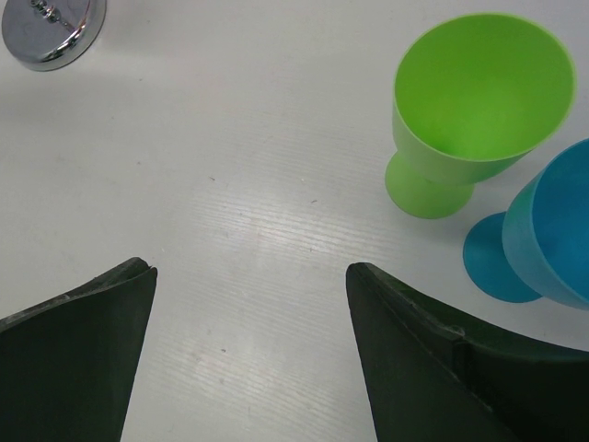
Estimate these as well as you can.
Suppose a hand presses on the camera-view right side of the green cup at (x=484, y=82) and shoves it sideways; will the green cup at (x=484, y=82) go away from the gripper or toward the gripper? toward the gripper
Nudging the blue cup at (x=560, y=249) sideways with fingers on its left side in the camera's view: toward the gripper or away from the gripper? away from the gripper
Between saying the blue cup at (x=560, y=249) is on the photo's right and saying it is on the photo's left, which is accurate, the first or the second? the first
